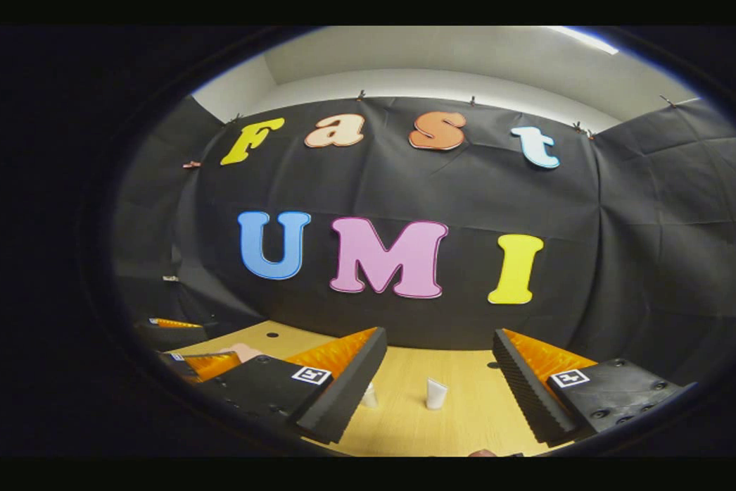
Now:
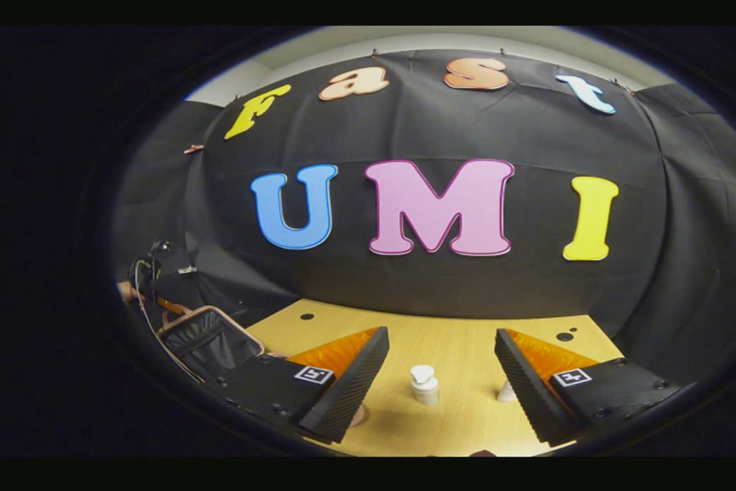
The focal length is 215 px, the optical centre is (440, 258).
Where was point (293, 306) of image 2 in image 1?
[260, 325]
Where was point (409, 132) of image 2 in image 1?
[371, 191]
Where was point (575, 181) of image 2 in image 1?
[501, 239]
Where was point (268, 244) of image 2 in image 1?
[247, 271]
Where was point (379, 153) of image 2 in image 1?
[345, 208]
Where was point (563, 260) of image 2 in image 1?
[488, 303]
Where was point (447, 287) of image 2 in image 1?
[390, 322]
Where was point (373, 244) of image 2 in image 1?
[333, 283]
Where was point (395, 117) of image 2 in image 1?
[362, 173]
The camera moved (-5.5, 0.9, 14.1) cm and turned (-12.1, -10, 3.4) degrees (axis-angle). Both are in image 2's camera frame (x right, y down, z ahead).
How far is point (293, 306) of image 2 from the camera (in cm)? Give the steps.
In image 1: (260, 325)
Lens distortion: too large to triangulate
Depth ≈ 70.1 cm
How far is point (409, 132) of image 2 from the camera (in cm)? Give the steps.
In image 1: (371, 191)
Lens distortion: too large to triangulate
Depth ≈ 41.9 cm
